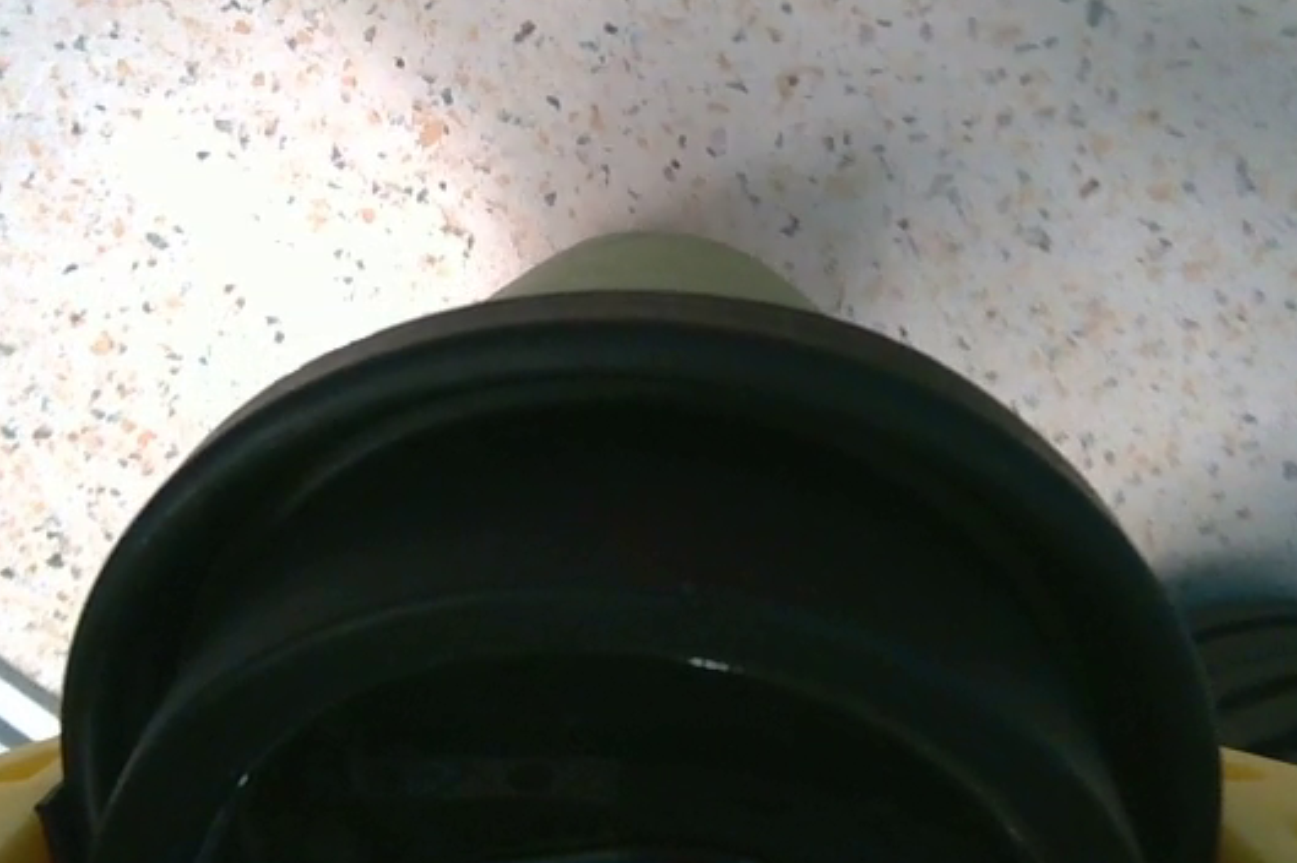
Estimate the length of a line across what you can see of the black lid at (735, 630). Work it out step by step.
True span ≈ 7.8 cm
Edge pixels: (77, 630), (1180, 630)
Span in the image = 1180 - 77 = 1103 px
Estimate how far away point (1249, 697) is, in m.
0.155
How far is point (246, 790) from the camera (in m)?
0.062
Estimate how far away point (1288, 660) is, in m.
0.160
